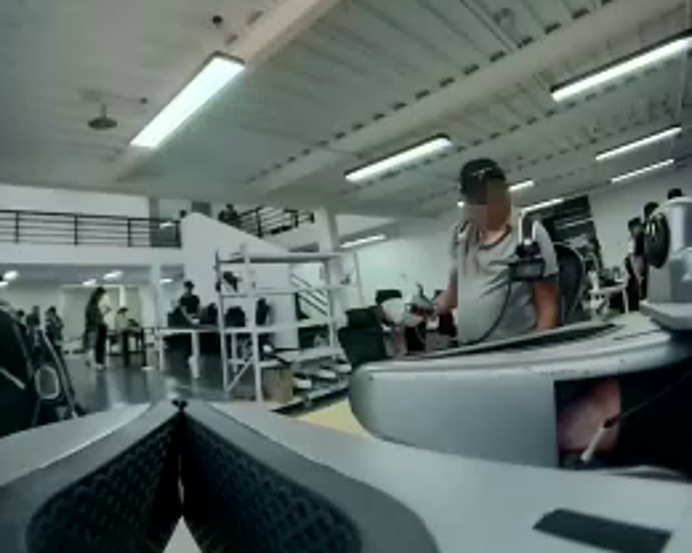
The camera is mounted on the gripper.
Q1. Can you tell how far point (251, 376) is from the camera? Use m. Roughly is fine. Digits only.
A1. 4.7

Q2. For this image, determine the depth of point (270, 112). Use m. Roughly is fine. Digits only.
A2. 3.2

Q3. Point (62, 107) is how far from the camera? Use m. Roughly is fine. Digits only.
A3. 2.3

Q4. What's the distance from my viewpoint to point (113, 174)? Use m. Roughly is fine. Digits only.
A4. 3.5

